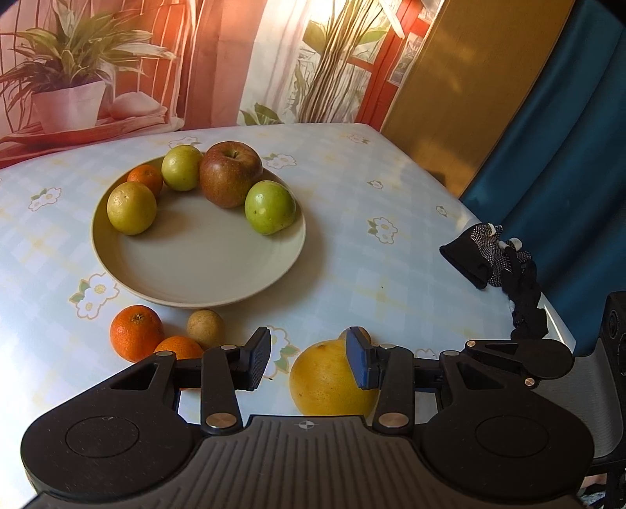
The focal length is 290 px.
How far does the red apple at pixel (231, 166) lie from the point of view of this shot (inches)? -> Around 9.6 inches.
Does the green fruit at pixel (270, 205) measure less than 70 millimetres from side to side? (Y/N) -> Y.
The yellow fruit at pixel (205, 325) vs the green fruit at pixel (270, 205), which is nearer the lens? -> That would be the yellow fruit.
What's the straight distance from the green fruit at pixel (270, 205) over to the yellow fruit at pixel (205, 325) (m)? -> Around 0.118 metres, point to point.
